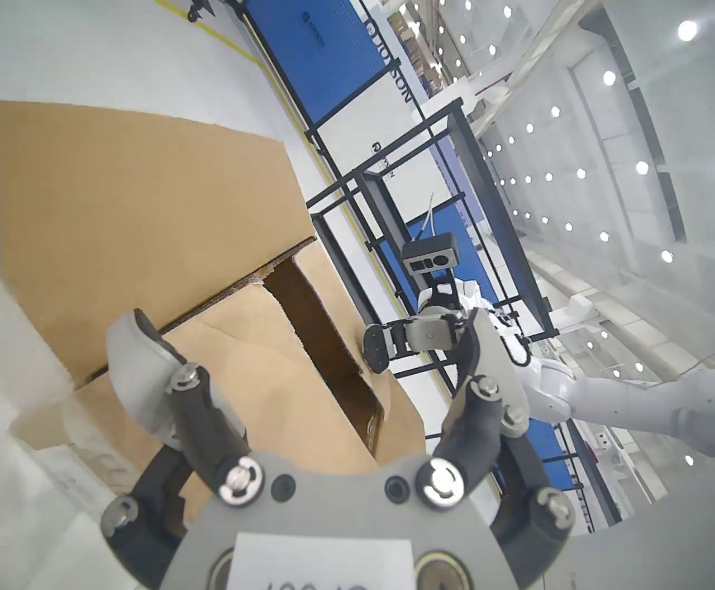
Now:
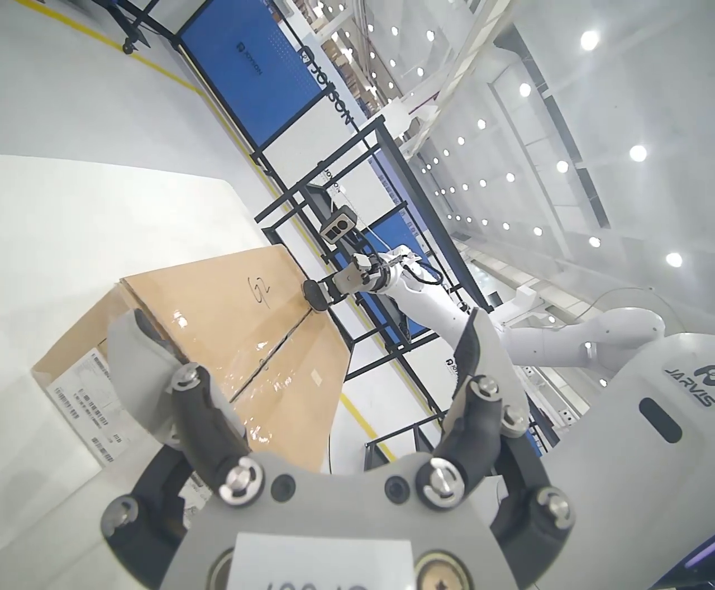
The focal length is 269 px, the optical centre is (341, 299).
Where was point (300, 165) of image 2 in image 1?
[353, 144]
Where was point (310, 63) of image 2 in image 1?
[376, 36]
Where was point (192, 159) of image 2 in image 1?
hidden
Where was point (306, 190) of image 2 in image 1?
[361, 178]
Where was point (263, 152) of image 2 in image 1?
[318, 129]
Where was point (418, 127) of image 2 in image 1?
[483, 110]
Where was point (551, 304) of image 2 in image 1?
[607, 319]
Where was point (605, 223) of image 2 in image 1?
[682, 236]
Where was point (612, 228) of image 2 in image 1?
[689, 244]
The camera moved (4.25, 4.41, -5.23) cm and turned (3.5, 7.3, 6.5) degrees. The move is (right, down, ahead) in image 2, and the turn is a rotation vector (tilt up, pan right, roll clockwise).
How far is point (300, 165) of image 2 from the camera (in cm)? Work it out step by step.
Same point in image 1: (353, 144)
Lens distortion: small
Without the rotation = (353, 144) rotated by (-3.5, -7.3, -6.5) degrees = (303, 166)
Disparity in x = 303 − 300 = 3 px, too small to triangulate
Depth ≈ 298.9 cm
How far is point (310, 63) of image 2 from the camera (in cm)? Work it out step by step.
Same point in image 1: (376, 36)
Lens distortion: too large to triangulate
Depth ≈ 265.4 cm
